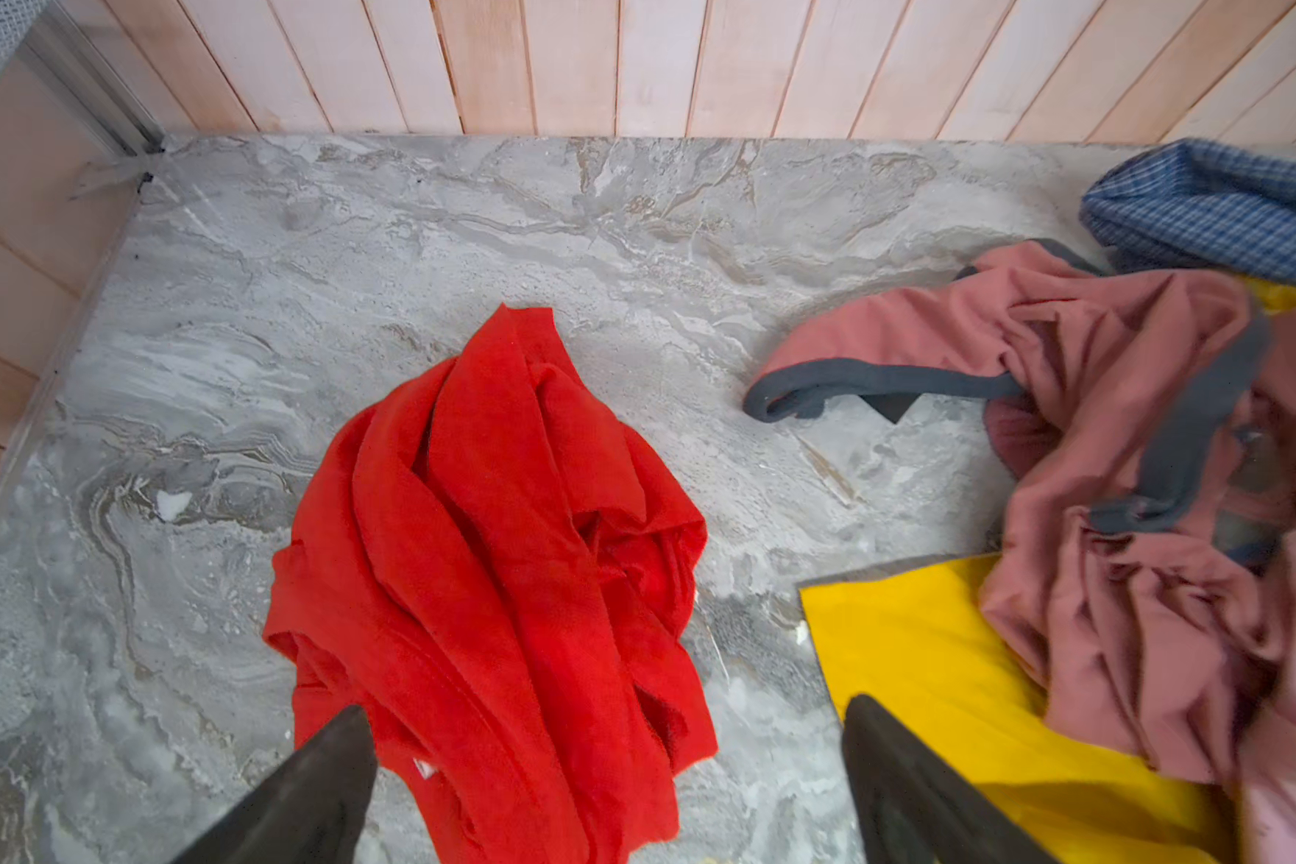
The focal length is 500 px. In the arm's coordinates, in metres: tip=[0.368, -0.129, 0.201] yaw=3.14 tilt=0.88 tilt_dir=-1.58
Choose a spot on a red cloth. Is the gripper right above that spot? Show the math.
Red cloth: at (485, 567)
Going straight down, the gripper lands at: (601, 702)
Gap right in the image ≈ -0.049 m
Gap up in the image ≈ 0.048 m
Image right, in the arm's axes = (cos(yaw), sin(yaw)) = (cos(3.14), sin(3.14)) = (-1.000, 0.002)
Image up, in the arm's axes = (-sin(yaw), cos(yaw)) = (-0.002, -1.000)
Move = gap right * image right + gap up * image up = -0.049 * (-1.000, 0.002) + 0.048 * (-0.002, -1.000) = (0.049, -0.048) m
Goal = tip + move = (0.368, -0.129) + (0.049, -0.048) = (0.417, -0.177) m
Distance to move = sqrt(0.049^2 + (-0.048)^2) = 0.069 m
Lined up (within 0.02 m)? 0.069 >= 0.02, so no
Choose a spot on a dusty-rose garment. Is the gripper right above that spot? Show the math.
Dusty-rose garment: at (1132, 620)
Going straight down, the gripper lands at: (601, 702)
Gap right in the image ≈ 0.248 m
Gap up in the image ≈ 0.027 m
Image right, in the arm's axes = (cos(yaw), sin(yaw)) = (cos(3.14), sin(3.14)) = (-1.000, 0.002)
Image up, in the arm's axes = (-sin(yaw), cos(yaw)) = (-0.002, -1.000)
Move = gap right * image right + gap up * image up = 0.248 * (-1.000, 0.002) + 0.027 * (-0.002, -1.000) = (-0.248, -0.027) m
Goal = tip + move = (0.368, -0.129) + (-0.248, -0.027) = (0.120, -0.156) m
Distance to move = sqrt((-0.248)^2 + (-0.027)^2) = 0.249 m
Lined up (within 0.02 m)? 0.249 >= 0.02, so no
